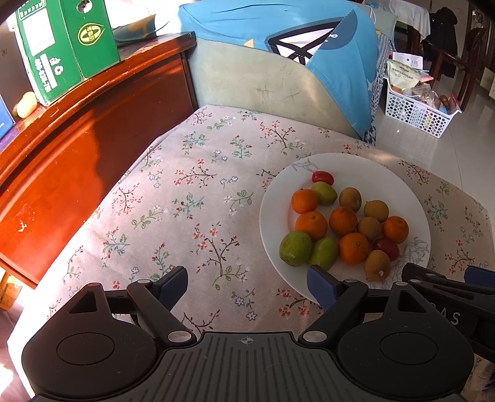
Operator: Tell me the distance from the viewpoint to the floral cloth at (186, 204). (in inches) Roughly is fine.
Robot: 11in or so.
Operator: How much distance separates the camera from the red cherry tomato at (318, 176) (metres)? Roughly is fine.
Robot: Roughly 0.27m.
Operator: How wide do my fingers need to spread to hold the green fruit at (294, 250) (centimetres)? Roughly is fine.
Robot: About 3cm.
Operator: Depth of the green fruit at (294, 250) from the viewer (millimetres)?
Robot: 202mm.
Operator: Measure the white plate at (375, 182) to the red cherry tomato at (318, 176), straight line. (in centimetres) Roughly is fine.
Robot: Somewhere around 8cm.
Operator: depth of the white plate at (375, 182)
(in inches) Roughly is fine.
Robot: About 11in from the camera.
